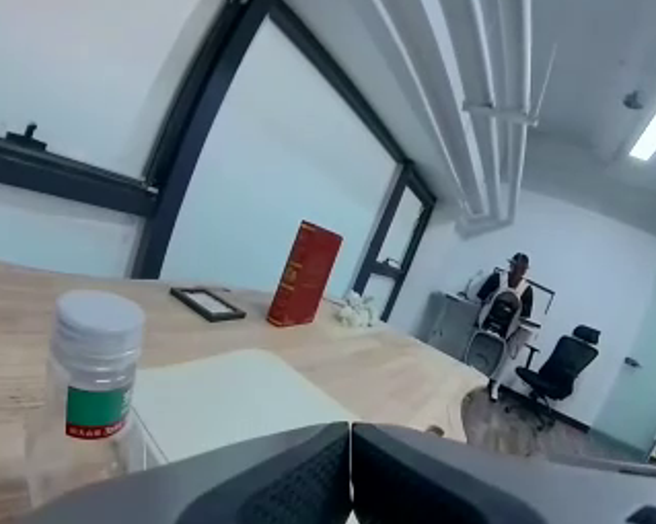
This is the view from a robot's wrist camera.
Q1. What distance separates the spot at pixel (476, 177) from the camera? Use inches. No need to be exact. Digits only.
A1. 98

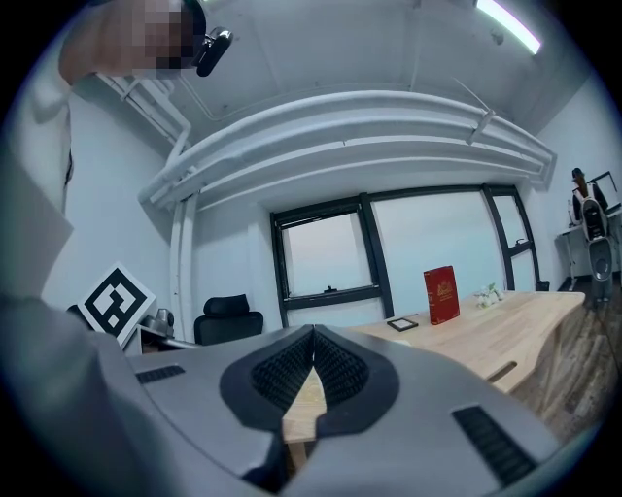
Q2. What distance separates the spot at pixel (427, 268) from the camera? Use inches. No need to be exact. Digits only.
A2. 45

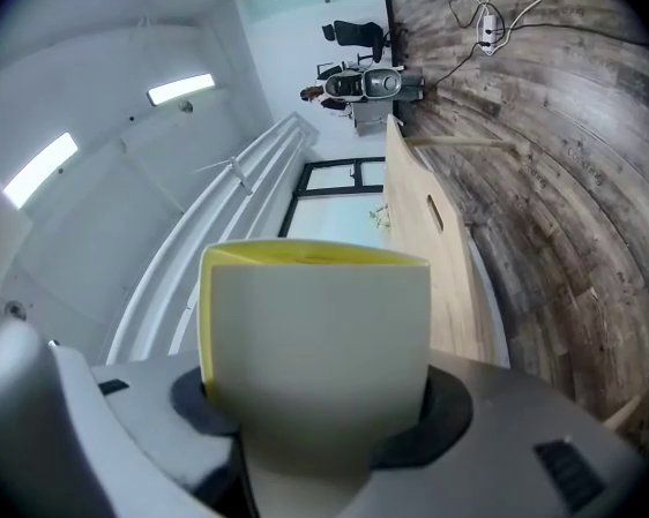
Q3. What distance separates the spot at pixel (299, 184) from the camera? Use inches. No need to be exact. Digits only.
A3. 94

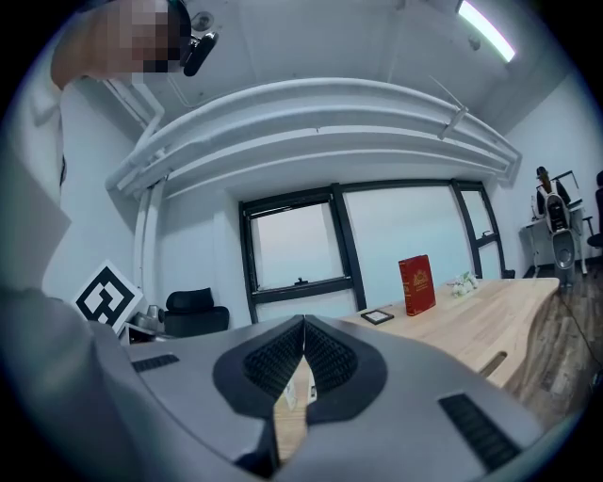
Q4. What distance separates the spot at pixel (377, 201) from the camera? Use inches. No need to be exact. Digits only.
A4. 51

